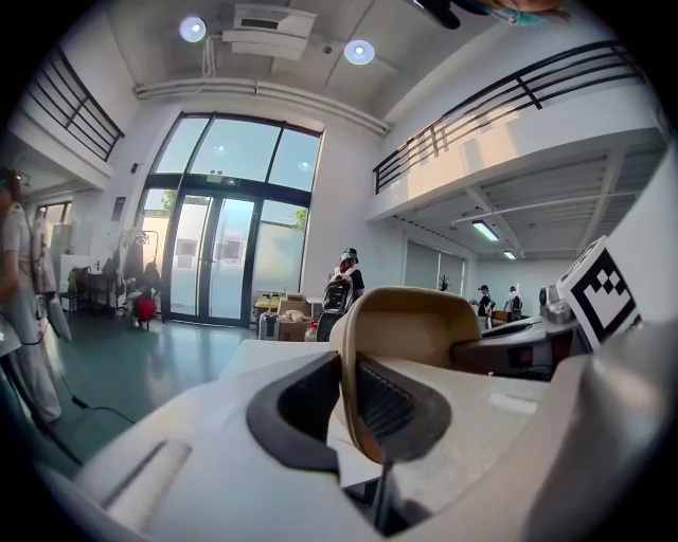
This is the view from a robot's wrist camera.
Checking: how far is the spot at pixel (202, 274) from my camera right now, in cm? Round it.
Seen from the camera, the spot at pixel (202, 274) lies at a depth of 223 centimeters.
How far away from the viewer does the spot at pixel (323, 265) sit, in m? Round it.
Measured from the camera, the spot at pixel (323, 265) is 2.81 meters away.
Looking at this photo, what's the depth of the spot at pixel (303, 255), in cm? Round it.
The spot at pixel (303, 255) appears at a camera distance of 280 centimeters.
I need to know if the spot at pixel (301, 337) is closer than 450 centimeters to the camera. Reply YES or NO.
YES
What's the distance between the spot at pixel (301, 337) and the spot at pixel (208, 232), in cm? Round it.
The estimated distance from the spot at pixel (208, 232) to the spot at pixel (301, 337) is 236 centimeters.
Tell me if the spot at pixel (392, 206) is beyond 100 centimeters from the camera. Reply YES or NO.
YES
